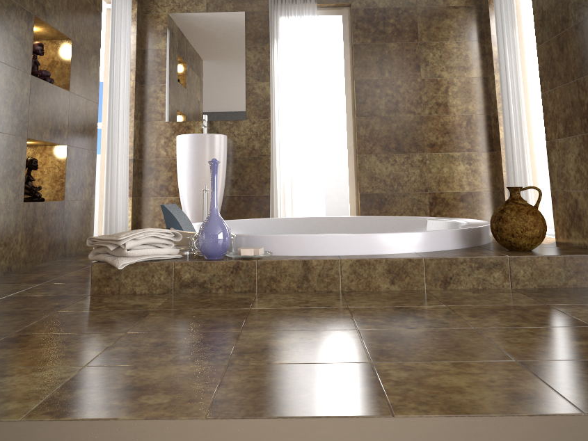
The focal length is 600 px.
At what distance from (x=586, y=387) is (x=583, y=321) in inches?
25.9

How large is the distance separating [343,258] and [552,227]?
3.48 meters

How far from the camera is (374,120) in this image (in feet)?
18.6

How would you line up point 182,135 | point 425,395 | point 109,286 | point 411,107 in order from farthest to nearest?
point 411,107 → point 182,135 → point 109,286 → point 425,395

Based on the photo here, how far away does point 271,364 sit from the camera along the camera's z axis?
1.50 metres

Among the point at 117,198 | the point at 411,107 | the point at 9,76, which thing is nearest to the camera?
the point at 9,76

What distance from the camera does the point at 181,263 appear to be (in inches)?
99.0

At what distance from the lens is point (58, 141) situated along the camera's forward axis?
148 inches

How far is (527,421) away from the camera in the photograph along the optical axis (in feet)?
3.77

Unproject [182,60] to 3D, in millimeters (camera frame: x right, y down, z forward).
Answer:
(-1082, -1525, 5636)

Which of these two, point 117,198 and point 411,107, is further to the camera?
point 411,107

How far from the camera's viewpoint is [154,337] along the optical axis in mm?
1794

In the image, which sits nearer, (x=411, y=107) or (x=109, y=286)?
(x=109, y=286)

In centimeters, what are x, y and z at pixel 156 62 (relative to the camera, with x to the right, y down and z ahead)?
(-134, -150, 565)

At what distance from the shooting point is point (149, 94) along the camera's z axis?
5663 millimetres

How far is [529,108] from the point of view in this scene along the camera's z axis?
5.36m

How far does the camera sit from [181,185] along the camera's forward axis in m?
5.34

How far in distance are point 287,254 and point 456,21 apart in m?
3.93

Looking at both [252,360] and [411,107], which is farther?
[411,107]

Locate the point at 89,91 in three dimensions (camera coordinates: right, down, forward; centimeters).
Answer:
(-149, -92, 426)

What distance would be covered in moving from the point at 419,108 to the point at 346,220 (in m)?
1.88

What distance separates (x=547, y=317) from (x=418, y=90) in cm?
399

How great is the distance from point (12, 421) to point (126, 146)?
13.6ft
